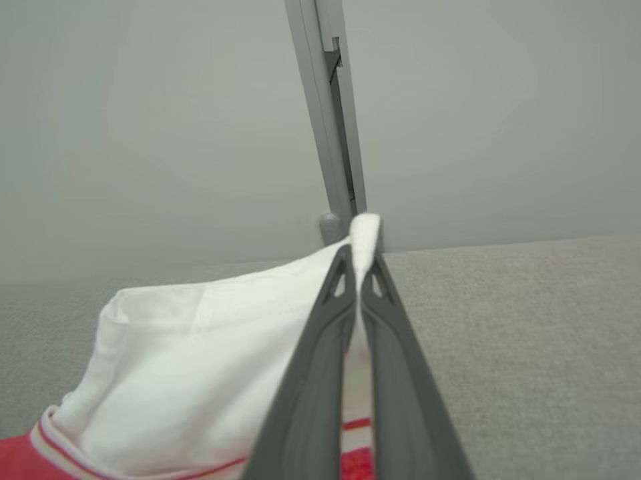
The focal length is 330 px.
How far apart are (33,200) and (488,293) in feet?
2.606

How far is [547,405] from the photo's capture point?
147 mm

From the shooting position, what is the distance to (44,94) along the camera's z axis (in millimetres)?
519

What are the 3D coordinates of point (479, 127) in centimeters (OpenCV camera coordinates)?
(22.5, -16.2, 43.8)

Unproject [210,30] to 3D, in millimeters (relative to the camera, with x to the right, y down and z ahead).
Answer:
(-140, -269, 429)

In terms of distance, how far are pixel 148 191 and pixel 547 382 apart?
629 millimetres

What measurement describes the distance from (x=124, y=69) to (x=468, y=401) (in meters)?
0.570

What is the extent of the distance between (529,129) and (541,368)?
38.9 centimetres

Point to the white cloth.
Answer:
[203, 360]

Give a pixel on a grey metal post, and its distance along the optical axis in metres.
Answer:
(330, 121), 0.478 metres

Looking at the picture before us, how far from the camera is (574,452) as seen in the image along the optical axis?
0.128 metres

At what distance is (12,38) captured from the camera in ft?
1.555

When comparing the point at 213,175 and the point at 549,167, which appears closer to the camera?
the point at 549,167

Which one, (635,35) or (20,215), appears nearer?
(635,35)

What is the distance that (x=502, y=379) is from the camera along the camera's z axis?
0.162 m

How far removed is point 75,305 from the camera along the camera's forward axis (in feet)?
1.027

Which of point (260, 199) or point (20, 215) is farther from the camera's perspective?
point (20, 215)

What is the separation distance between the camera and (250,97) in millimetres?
475

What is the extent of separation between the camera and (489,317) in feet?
0.653
